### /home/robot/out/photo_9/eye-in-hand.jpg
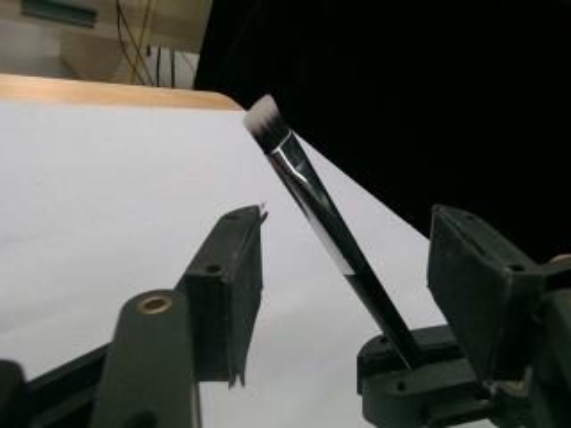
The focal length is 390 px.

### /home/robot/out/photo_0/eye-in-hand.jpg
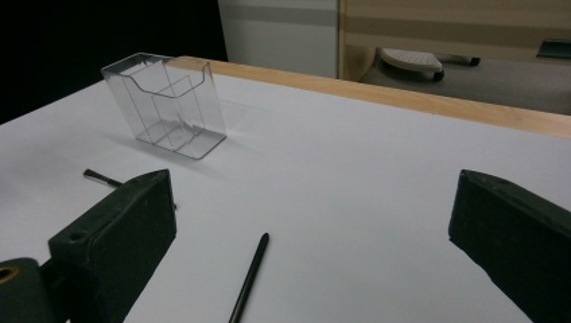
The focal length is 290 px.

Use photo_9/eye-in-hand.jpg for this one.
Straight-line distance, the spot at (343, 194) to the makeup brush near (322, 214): 38.7 cm.
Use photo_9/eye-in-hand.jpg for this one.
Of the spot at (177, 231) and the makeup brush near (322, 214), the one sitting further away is the spot at (177, 231).
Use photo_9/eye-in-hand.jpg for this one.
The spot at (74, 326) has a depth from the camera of 21.0 cm.
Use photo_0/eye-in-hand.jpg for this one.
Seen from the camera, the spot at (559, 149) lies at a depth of 31.6 cm.
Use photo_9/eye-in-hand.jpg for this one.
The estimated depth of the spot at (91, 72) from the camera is 172.8 cm.
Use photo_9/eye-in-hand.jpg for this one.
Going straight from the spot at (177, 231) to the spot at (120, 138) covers 13.1 cm.
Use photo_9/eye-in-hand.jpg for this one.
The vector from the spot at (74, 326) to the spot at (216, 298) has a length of 17.7 cm.
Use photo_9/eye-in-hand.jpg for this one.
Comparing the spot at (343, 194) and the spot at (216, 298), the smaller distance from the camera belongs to the spot at (216, 298).
